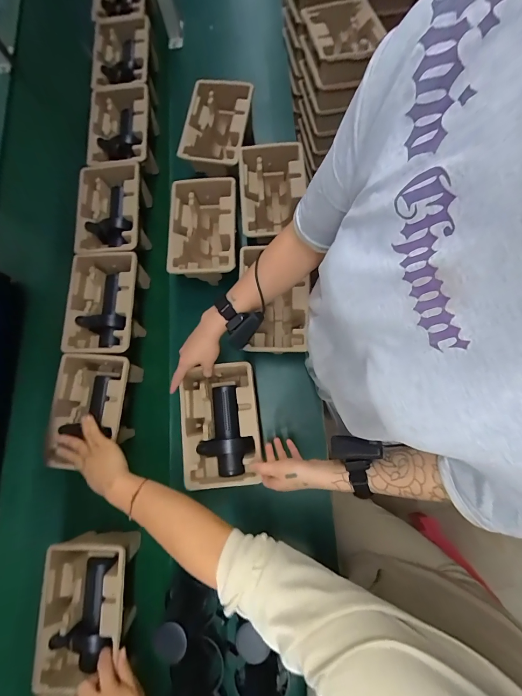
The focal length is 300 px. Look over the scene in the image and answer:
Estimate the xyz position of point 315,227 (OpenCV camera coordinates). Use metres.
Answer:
(0.068, -0.150, 0.379)

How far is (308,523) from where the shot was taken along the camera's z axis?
2.247 ft

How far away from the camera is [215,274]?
663 millimetres

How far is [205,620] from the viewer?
1.793ft

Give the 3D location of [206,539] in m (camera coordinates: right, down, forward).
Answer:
(-0.081, 0.288, 0.458)

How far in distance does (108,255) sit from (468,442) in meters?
0.717

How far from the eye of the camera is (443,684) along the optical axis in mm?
345

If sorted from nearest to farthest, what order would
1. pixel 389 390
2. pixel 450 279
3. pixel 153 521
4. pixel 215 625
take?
pixel 450 279 → pixel 389 390 → pixel 153 521 → pixel 215 625

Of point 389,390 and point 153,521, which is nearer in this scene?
point 389,390

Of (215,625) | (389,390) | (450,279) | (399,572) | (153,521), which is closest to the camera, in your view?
(450,279)

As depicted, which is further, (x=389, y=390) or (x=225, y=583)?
(x=225, y=583)

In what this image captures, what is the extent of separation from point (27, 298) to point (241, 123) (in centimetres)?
69.6

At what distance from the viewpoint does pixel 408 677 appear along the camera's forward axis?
0.339 metres

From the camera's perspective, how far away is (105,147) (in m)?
0.704

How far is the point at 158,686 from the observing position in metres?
0.502

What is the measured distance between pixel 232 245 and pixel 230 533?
0.526 meters

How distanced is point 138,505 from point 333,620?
316 mm

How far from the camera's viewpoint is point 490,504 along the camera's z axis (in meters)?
0.325

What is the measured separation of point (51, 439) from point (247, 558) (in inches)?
17.52

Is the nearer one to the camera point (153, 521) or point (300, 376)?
point (153, 521)

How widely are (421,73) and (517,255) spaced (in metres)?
0.131

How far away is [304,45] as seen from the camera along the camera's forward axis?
65.5cm

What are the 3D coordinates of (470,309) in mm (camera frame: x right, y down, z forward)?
(133, -24, 193)
